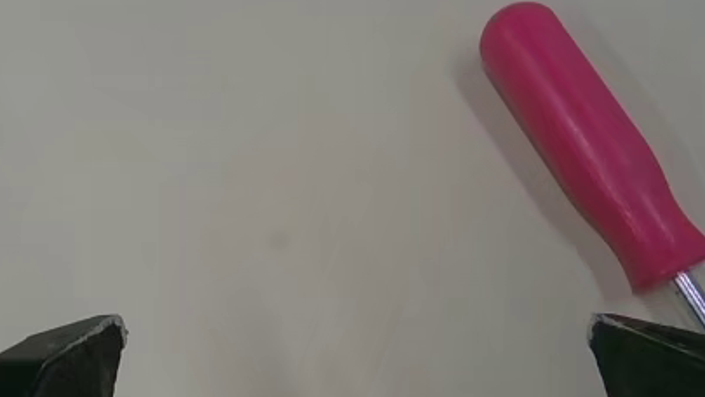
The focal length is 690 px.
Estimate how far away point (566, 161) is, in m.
0.178
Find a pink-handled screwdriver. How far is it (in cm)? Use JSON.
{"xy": [582, 131], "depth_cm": 17.5}
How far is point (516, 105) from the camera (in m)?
0.189
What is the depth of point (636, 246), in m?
0.169
